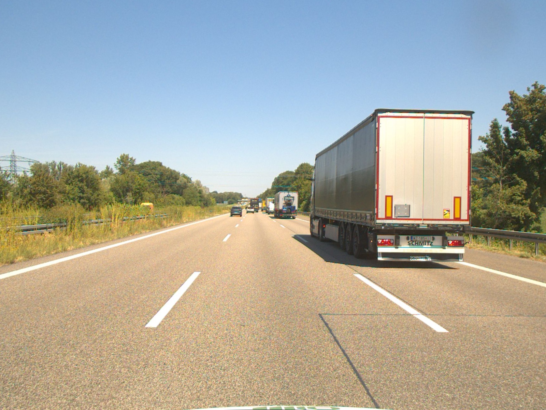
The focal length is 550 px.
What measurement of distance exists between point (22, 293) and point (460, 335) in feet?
24.1

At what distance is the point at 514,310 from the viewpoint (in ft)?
28.7

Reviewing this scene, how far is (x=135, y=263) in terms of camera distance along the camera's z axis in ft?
48.7

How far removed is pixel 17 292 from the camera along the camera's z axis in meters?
9.72

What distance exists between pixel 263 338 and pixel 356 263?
960 centimetres

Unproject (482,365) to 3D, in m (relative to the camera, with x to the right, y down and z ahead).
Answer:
(2.10, 1.53, 5.55)

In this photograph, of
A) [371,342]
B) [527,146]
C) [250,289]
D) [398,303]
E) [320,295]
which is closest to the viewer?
[371,342]

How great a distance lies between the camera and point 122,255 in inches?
681

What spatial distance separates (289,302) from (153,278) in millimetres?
4009

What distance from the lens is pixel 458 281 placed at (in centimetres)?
1230

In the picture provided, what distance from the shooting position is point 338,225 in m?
23.3

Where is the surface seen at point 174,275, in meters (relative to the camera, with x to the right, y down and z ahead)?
(-2.22, 1.52, 12.40)

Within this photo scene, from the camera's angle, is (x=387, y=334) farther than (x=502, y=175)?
No

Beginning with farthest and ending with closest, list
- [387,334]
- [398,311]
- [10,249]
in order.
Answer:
1. [10,249]
2. [398,311]
3. [387,334]

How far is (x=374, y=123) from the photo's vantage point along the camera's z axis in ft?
49.2

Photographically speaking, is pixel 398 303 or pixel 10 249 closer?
pixel 398 303

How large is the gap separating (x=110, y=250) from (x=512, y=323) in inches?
576

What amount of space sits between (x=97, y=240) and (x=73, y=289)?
1181 cm

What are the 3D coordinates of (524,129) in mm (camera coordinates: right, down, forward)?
(14178, -4051, 31216)

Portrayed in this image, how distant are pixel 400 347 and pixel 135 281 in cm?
675

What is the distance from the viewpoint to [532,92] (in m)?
32.0

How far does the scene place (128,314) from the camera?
8005 millimetres

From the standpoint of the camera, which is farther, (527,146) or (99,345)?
(527,146)
